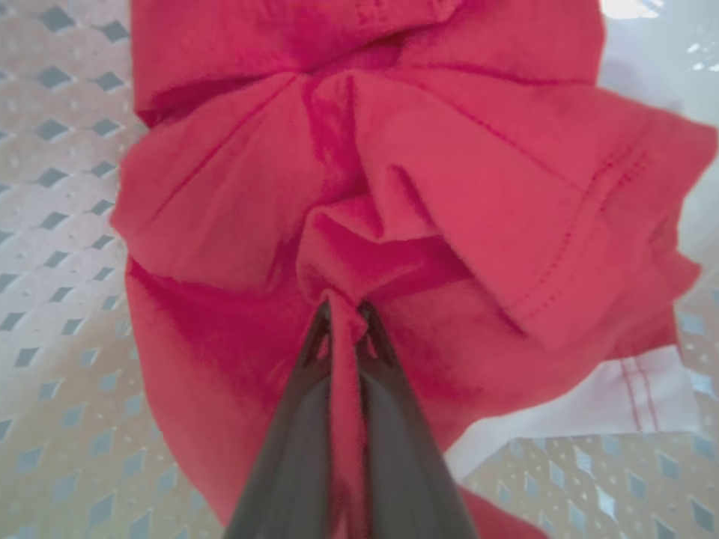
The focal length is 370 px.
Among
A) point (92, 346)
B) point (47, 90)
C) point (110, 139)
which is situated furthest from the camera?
point (92, 346)

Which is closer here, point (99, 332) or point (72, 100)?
point (72, 100)

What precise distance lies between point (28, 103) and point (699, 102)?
0.178 m

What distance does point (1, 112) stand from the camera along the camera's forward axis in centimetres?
7.1

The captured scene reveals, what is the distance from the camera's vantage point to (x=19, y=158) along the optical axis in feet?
0.260

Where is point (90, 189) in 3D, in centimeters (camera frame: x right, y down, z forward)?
(-7.9, -2.3, 10.5)

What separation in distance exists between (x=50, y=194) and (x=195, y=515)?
12.8 cm

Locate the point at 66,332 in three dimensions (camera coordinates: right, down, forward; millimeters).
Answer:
(-99, 21, 121)

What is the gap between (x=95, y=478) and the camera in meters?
0.130

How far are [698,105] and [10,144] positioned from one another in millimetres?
184

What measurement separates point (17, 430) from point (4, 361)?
27 millimetres

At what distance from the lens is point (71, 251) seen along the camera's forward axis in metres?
0.110

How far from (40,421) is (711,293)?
0.723ft

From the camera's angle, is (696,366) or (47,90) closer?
(47,90)

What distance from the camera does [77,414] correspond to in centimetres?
13.0

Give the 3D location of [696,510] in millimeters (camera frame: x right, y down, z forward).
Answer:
(94, 67, 99)

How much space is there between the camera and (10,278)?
3.64 inches

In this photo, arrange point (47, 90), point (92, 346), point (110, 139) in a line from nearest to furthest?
point (47, 90)
point (110, 139)
point (92, 346)

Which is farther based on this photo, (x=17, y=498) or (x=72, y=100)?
(x=17, y=498)

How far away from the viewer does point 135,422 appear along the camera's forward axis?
0.150m

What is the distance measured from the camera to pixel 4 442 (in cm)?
10.6

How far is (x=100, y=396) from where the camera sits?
0.139 metres

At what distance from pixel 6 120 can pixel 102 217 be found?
1.78 inches
